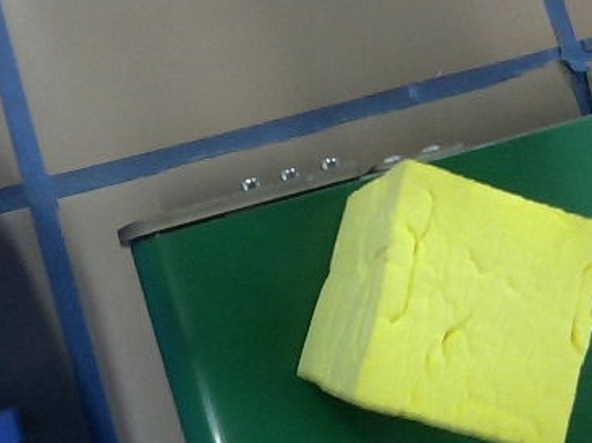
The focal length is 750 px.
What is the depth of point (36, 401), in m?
0.292
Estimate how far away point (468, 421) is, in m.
0.196
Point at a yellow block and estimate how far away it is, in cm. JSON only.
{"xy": [456, 309], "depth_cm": 19.8}
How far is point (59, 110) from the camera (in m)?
0.308
